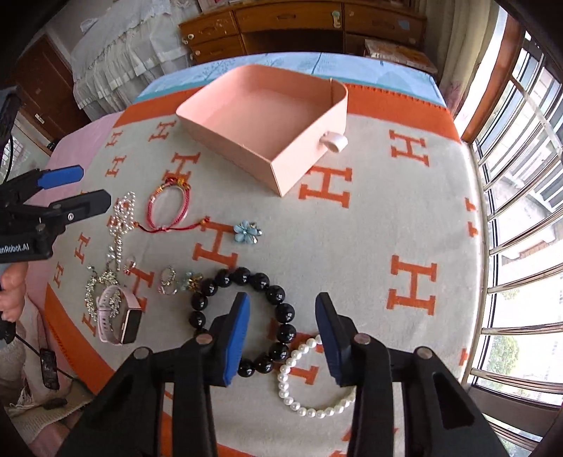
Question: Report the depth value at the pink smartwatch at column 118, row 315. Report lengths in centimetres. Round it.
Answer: 18 cm

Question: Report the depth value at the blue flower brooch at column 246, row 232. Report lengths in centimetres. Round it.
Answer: 17 cm

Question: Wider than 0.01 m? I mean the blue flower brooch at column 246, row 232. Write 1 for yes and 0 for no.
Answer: 1

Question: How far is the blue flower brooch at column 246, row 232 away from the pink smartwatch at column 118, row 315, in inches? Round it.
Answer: 7 in

